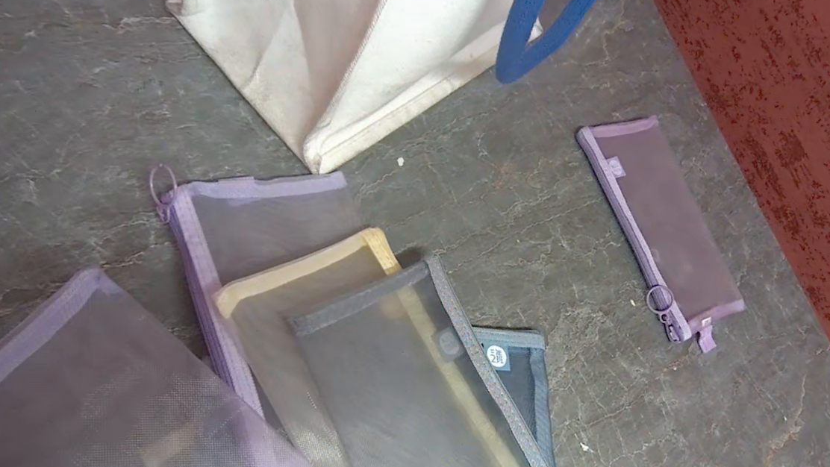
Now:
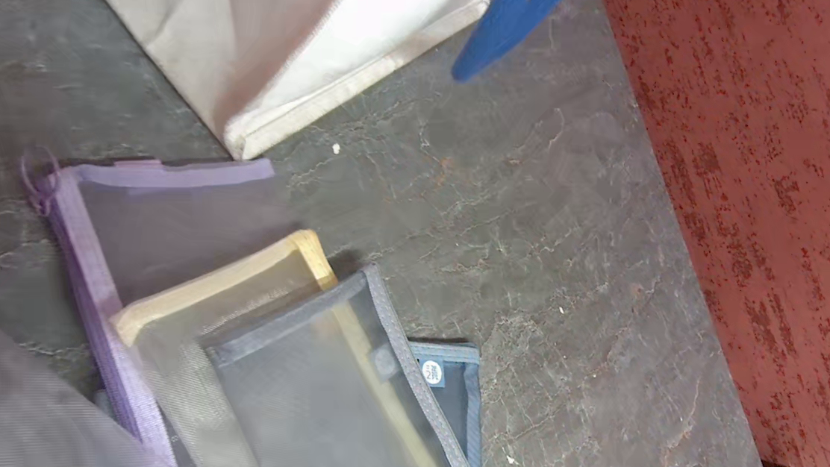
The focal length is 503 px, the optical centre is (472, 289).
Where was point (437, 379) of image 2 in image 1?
[502, 363]
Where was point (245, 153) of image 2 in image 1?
[321, 168]
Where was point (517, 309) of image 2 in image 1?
[584, 301]
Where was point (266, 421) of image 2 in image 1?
[342, 393]
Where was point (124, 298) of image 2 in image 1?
[224, 281]
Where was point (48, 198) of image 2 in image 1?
[169, 207]
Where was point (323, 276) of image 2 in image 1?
[390, 266]
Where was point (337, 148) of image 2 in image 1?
[401, 161]
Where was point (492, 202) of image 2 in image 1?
[552, 202]
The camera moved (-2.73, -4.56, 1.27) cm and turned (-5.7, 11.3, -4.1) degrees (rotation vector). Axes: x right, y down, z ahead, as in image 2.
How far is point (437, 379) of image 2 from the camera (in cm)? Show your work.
In image 1: (502, 363)
Lens distortion: small
Corrected for the turn = (502, 363) rotated by (5.7, -11.3, 4.1) degrees = (399, 311)
Shift in y = 311 - 379 = -68 px
Pixels from centre = 311 - 289 = 22 px
Depth = (focal length × move down - pixels from centre × move ahead) / shift = (503 × (-4.56) - 22 × 1.27) / (-68) = (-2293.68 - 27.94) / (-68) = -2321.62 / (-68) = 34.1 cm
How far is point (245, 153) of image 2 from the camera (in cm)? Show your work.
In image 1: (321, 168)
Lens distortion: small
Corrected for the turn = (321, 168) rotated by (5.7, -11.3, 4.1) degrees = (210, 85)
Shift in y = 85 - 153 = -68 px
Pixels from centre = 85 - 289 = -204 px
Depth = (focal length × move down - pixels from centre × move ahead) / shift = (503 × (-4.56) - (-204) × 1.27) / (-68) = (-2293.68 - (-259.08)) / (-68) = -2034.6 / (-68) = 29.9 cm
